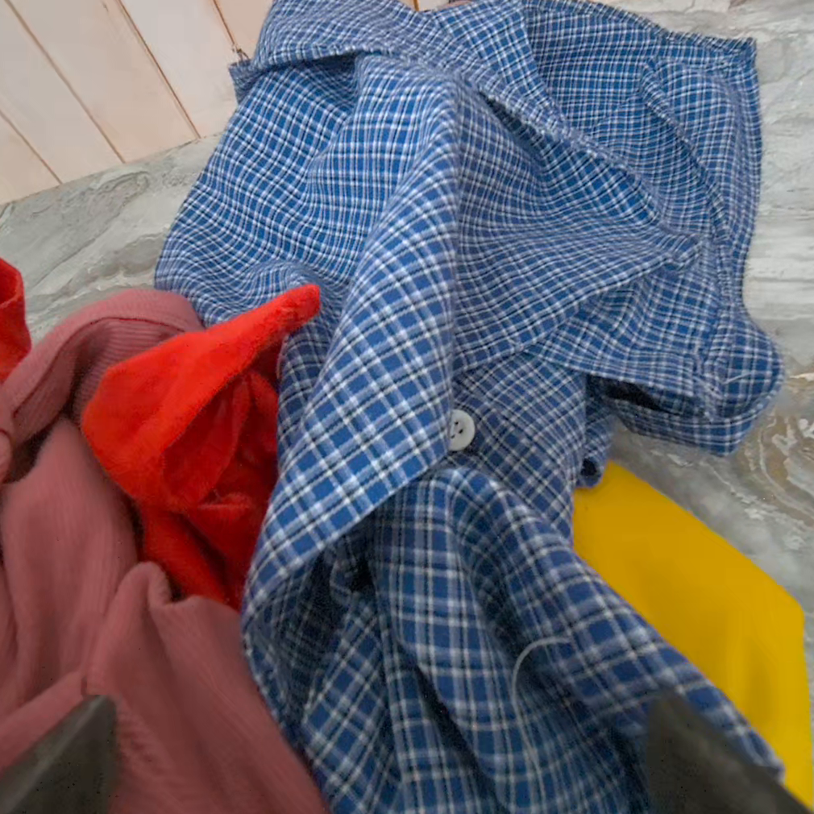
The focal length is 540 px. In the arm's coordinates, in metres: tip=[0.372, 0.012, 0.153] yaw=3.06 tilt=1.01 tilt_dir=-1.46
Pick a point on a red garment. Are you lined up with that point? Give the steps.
Red garment: at (182, 409)
Going straight down, the gripper lands at: (401, 725)
Error right in the image ≈ -0.043 m
Error up in the image ≈ 0.062 m
Image right, in the arm's axes = (cos(yaw), sin(yaw)) = (cos(3.06), sin(3.06)) = (-0.997, 0.082)
Image up, in the arm's axes = (-sin(yaw), cos(yaw)) = (-0.082, -0.997)
Move = error right * image right + error up * image up = -0.043 * (-0.997, 0.082) + 0.062 * (-0.082, -0.997) = (0.038, -0.065) m
Goal = tip + move = (0.372, 0.012) + (0.038, -0.065) = (0.410, -0.053) m
Length of the move = sqrt(0.038^2 + (-0.065)^2) = 0.075 m
Lined up (within 0.02 m)? 0.075 >= 0.02, so no
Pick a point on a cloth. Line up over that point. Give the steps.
Cloth: at (493, 167)
Going straight down, the gripper lands at: (401, 725)
Error right in the image ≈ 0.036 m
Error up in the image ≈ 0.174 m
Image right, in the arm's axes = (cos(yaw), sin(yaw)) = (cos(3.06), sin(3.06)) = (-0.997, 0.082)
Image up, in the arm's axes = (-sin(yaw), cos(yaw)) = (-0.082, -0.997)
Move = error right * image right + error up * image up = 0.036 * (-0.997, 0.082) + 0.174 * (-0.082, -0.997) = (-0.050, -0.171) m
Goal = tip + move = (0.372, 0.012) + (-0.050, -0.171) = (0.322, -0.159) m
Length of the move = sqrt((-0.050)^2 + (-0.171)^2) = 0.178 m
Lined up before the move (within 0.02 m)? 0.178 >= 0.02, so no
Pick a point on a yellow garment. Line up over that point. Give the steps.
Yellow garment: at (698, 590)
Going straight down, the gripper lands at: (401, 725)
Error right in the image ≈ 0.078 m
Error up in the image ≈ 0.033 m
Image right, in the arm's axes = (cos(yaw), sin(yaw)) = (cos(3.06), sin(3.06)) = (-0.997, 0.082)
Image up, in the arm's axes = (-sin(yaw), cos(yaw)) = (-0.082, -0.997)
Move = error right * image right + error up * image up = 0.078 * (-0.997, 0.082) + 0.033 * (-0.082, -0.997) = (-0.080, -0.027) m
Goal = tip + move = (0.372, 0.012) + (-0.080, -0.027) = (0.292, -0.015) m
Length of the move = sqrt((-0.080)^2 + (-0.027)^2) = 0.084 m
Lined up before the move (within 0.02 m)? 0.084 >= 0.02, so no
